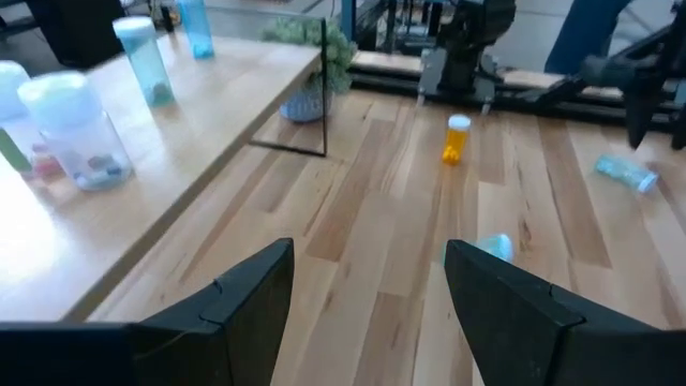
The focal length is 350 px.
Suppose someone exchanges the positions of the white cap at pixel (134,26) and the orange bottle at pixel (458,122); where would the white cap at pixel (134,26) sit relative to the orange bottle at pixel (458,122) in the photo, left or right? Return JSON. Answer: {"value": "right"}
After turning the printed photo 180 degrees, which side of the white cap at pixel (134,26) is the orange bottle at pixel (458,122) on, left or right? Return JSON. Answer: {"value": "left"}
